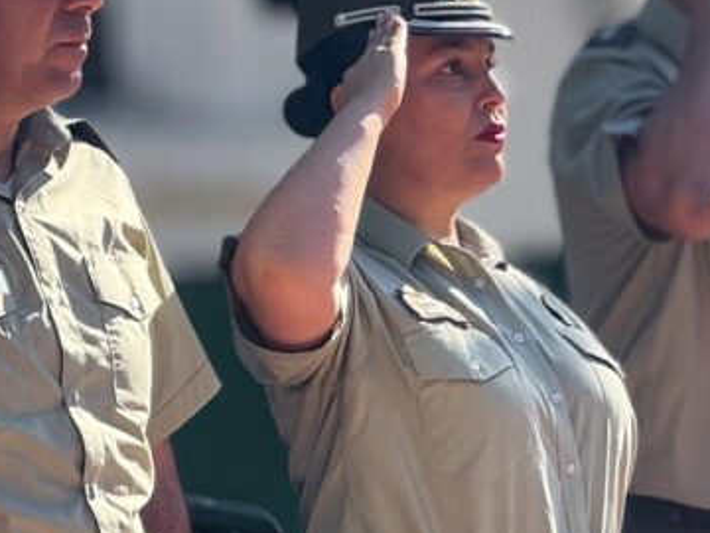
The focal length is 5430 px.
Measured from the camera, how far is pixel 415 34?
24.6 ft

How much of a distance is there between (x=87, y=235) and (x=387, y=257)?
30.6 inches

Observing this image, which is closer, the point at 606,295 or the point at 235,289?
the point at 235,289

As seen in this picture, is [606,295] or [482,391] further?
[606,295]

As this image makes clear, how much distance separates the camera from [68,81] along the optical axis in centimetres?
680

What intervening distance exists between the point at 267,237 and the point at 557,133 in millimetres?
2291

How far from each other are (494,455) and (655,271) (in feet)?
5.93

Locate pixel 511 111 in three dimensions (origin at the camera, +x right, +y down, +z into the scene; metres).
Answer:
(0.51, -0.50, 17.52)

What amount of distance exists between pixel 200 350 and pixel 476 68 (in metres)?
0.73

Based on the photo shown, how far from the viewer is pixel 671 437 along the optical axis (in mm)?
8701

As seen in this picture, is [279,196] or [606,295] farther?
[606,295]

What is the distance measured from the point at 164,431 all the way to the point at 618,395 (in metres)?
0.85

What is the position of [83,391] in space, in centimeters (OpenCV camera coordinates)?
(-32, 15, 649)

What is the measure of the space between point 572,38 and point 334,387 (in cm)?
1092

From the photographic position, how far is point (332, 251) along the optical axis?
6797 mm

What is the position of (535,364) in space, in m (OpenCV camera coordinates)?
(0.24, 0.13, 7.37)

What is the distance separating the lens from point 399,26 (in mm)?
7392

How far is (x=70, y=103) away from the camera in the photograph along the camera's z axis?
45.2ft

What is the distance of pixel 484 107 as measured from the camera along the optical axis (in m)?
7.53

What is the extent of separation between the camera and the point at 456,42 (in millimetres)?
7569

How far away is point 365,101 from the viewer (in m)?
7.16
